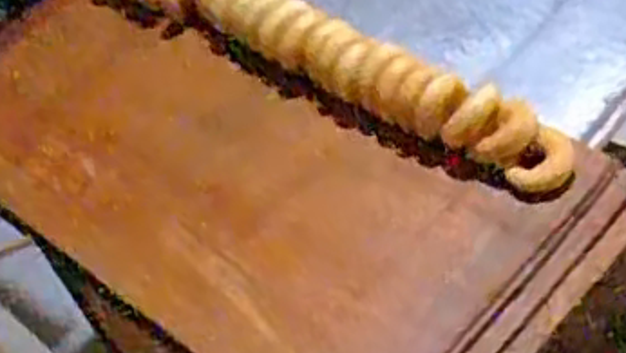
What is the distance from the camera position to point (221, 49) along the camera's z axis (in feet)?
3.753

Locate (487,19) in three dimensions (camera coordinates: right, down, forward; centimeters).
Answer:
(19.0, -17.1, 111.4)

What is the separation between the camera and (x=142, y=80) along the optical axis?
3.705 ft

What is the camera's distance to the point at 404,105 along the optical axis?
3.252 ft

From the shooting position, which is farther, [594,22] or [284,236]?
[594,22]

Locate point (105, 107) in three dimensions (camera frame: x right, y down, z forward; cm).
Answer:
(-21.8, -7.2, 110.0)

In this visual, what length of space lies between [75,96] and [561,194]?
1.723ft

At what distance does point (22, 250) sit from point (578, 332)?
1.641ft

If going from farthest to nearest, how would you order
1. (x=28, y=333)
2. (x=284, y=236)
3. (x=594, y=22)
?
1. (x=594, y=22)
2. (x=284, y=236)
3. (x=28, y=333)

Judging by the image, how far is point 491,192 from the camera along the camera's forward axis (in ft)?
3.078

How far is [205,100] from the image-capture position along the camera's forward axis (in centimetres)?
108.0

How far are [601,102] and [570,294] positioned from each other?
0.817 ft

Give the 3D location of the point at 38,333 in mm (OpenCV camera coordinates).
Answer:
(-230, 133, 873)

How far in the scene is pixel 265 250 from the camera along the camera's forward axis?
3.133ft

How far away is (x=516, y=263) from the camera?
0.895m

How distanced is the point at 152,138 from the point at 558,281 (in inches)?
17.32

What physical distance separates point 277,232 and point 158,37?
12.35 inches

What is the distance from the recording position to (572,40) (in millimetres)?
1083

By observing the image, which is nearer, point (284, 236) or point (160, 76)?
point (284, 236)

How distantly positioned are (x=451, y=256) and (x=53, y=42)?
525mm

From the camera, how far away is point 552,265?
0.893 metres

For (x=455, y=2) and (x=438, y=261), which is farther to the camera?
(x=455, y=2)

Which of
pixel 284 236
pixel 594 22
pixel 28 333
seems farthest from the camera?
pixel 594 22
